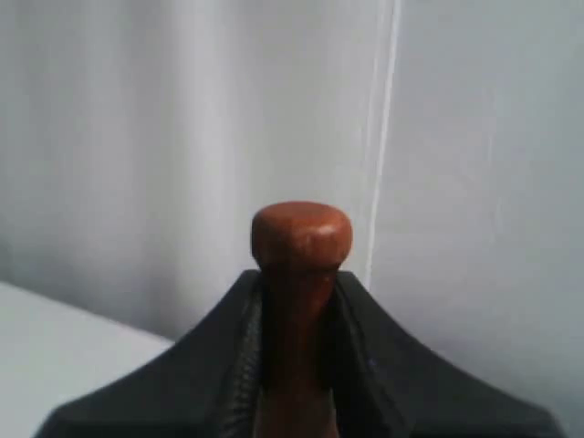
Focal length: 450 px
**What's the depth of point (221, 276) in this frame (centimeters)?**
61.0 cm.

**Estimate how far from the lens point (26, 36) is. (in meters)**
0.654 m.

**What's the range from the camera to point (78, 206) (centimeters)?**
70.0 cm.

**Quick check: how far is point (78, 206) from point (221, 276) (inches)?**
10.6 in.

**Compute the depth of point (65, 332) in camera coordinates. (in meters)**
0.576 m.

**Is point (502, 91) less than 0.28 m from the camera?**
No.

